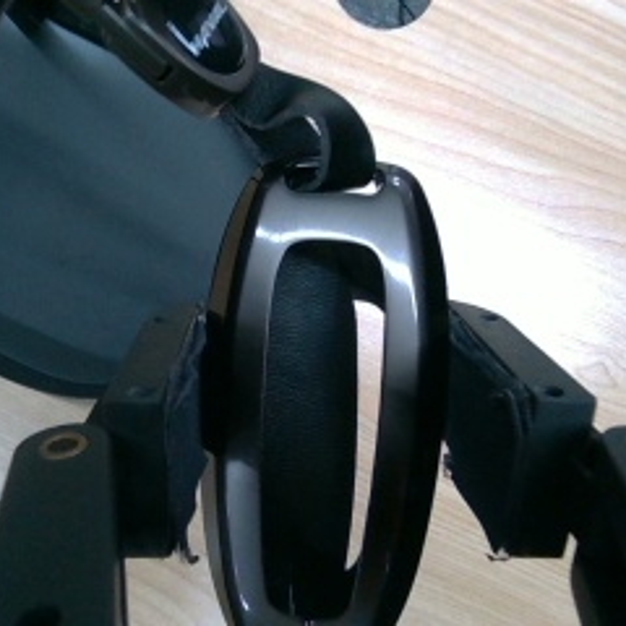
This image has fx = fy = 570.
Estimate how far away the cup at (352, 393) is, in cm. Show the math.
Actual size: about 3.7 cm
Edges: (212, 393), (444, 393)
Size in the image = 444 - 212 = 232 px
Depth = focal length * actual size / size in the image = 570 * 3.7 / 232 = 9.1 cm
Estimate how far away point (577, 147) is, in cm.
26.9
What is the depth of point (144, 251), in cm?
26.2
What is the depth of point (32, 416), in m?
0.261
